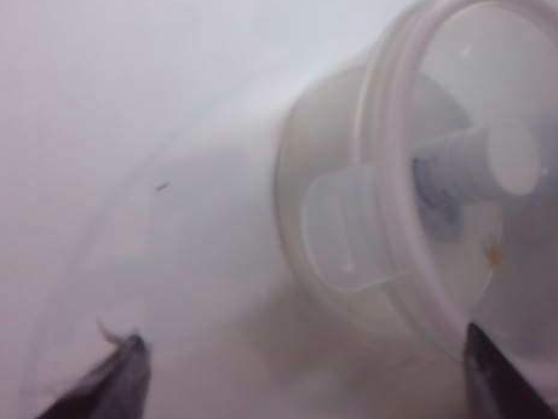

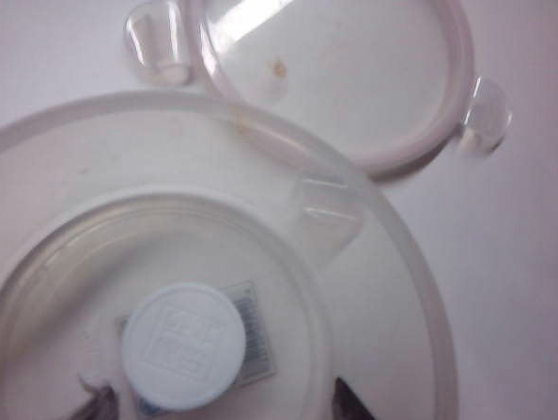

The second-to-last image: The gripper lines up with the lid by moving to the right.
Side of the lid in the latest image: right.
